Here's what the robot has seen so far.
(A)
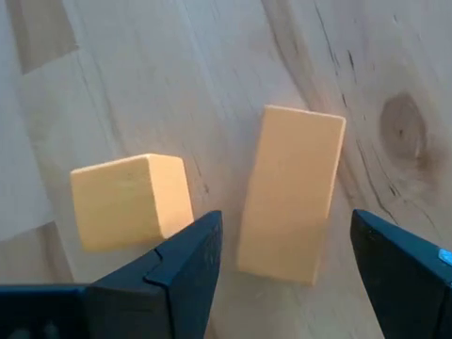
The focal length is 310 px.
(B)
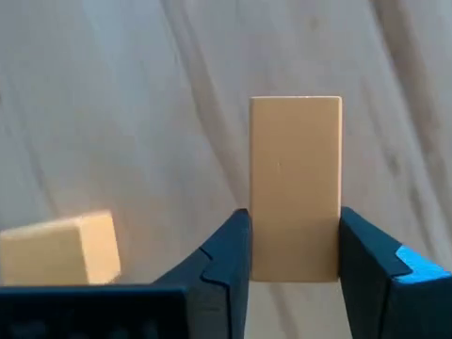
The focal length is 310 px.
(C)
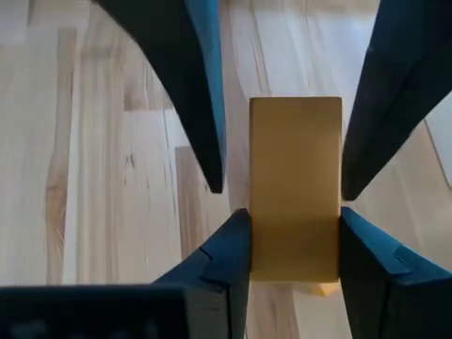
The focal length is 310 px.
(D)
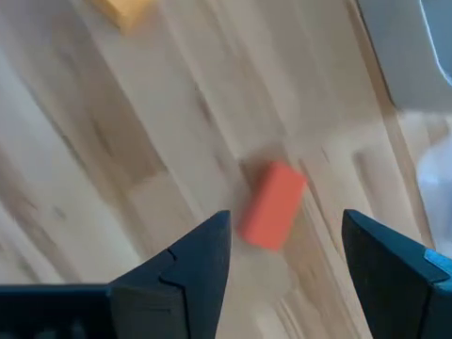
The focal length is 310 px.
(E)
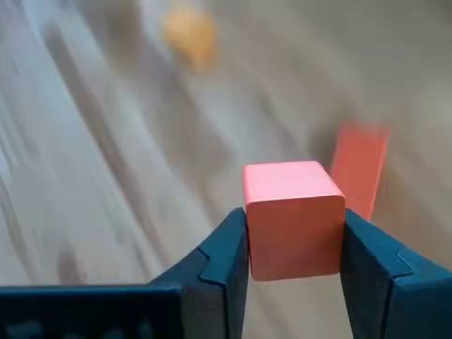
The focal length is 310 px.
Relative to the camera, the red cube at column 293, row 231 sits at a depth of 8.7 cm.
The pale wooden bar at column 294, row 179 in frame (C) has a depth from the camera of 9.4 cm.
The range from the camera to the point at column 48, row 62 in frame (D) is 18.7 cm.
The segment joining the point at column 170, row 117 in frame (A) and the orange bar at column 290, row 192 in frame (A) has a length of 6.6 cm.
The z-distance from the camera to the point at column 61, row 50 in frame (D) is 18.8 cm.
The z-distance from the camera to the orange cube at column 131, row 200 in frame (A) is 10.7 cm.
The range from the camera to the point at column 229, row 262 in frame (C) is 6.9 cm.
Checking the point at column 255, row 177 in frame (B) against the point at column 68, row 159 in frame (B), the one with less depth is the point at column 255, row 177 in frame (B).
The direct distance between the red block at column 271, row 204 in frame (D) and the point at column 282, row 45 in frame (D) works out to 11.9 cm.
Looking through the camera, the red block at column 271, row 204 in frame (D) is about 21.7 cm away.
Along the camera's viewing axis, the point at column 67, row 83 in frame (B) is 15.3 cm out.
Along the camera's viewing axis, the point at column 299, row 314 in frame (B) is 14.7 cm out.
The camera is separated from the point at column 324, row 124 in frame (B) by 9.4 cm.
